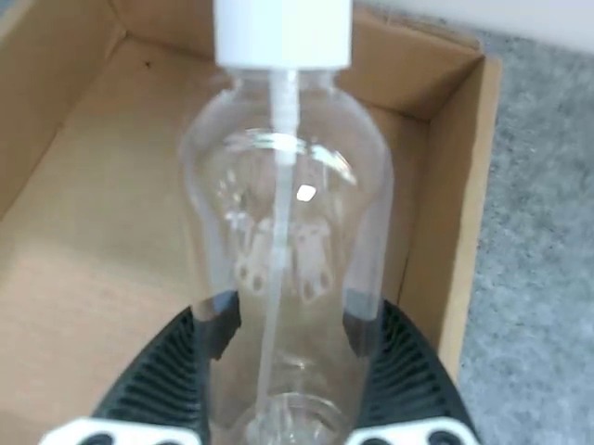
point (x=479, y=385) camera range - 12.7 centimetres
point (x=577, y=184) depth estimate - 15.3 centimetres
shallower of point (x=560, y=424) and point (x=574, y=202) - point (x=560, y=424)
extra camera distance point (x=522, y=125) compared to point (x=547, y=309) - 2.2 centimetres
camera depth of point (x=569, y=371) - 13.1 centimetres
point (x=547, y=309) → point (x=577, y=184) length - 5.0 centimetres
